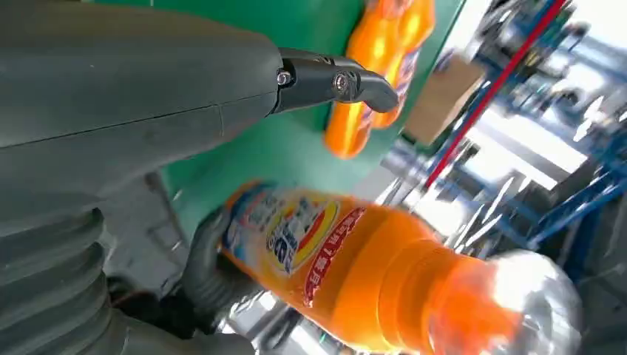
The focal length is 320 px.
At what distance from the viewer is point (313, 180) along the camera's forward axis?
2.466 ft

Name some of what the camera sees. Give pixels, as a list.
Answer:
- held bottle [355,273]
